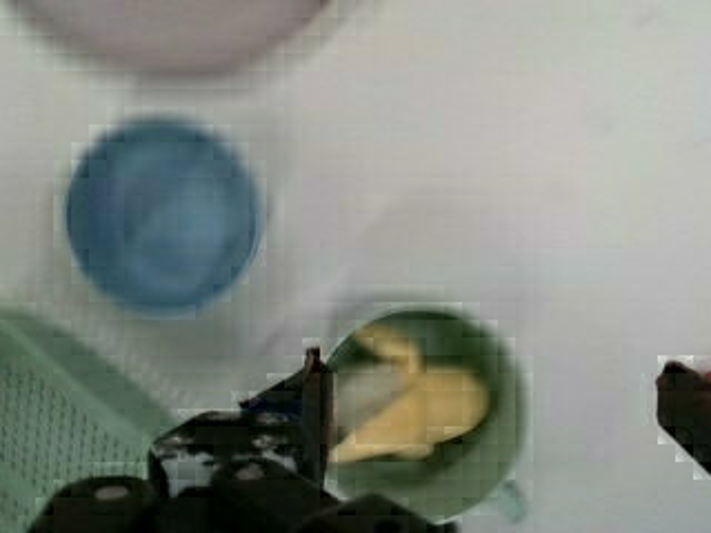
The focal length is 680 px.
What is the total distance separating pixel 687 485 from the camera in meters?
0.422

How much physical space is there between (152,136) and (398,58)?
0.164 metres

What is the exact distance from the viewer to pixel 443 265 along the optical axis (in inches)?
16.89

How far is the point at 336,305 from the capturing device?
1.423 feet

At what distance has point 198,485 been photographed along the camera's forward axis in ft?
0.345

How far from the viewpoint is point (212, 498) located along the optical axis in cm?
10.2

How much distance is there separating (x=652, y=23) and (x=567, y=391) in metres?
0.236

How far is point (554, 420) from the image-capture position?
426mm

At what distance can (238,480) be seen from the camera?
99 millimetres

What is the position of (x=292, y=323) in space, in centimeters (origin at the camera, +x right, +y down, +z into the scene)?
(-4.0, 3.6, 43.6)

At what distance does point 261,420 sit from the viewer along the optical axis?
0.404 feet

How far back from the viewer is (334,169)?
432mm

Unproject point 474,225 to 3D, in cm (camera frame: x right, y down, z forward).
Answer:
(7.4, -2.6, 42.8)

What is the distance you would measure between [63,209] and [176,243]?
0.248 feet

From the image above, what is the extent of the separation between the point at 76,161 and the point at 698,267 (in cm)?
39.7

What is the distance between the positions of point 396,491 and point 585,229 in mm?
199

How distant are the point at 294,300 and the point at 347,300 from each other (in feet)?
0.111

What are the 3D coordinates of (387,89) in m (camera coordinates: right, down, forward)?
(0.020, -0.112, 0.433)
